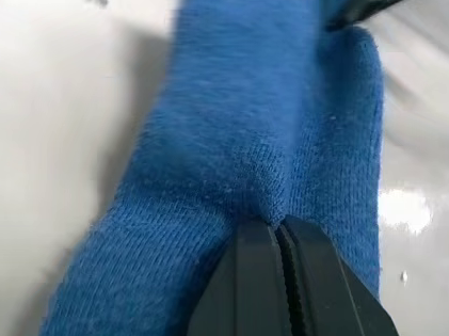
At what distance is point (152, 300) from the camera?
0.269 ft

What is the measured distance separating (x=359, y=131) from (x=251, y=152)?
0.04 meters

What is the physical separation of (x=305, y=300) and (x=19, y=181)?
7.1 cm

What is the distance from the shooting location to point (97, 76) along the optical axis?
124 mm

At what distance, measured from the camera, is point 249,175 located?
101 millimetres

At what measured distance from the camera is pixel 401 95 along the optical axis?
183 millimetres

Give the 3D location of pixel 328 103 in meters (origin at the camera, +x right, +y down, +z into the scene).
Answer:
(0.033, -0.021, 0.136)

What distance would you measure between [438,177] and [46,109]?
5.45 inches

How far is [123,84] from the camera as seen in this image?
125 mm

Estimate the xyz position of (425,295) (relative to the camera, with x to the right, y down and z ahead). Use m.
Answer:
(0.062, 0.039, 0.126)

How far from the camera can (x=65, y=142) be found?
0.11 m

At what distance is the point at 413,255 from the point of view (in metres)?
0.13

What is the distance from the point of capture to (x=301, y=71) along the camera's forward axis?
138mm

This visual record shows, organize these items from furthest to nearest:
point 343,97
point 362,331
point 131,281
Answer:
point 343,97 > point 131,281 > point 362,331

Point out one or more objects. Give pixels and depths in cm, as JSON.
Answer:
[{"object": "blue sock", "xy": [254, 124], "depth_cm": 11.0}, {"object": "desk", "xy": [10, 154], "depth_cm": 10.1}]

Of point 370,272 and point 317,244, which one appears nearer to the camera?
point 317,244

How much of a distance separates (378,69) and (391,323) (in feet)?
0.33

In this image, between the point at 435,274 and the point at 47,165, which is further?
the point at 435,274
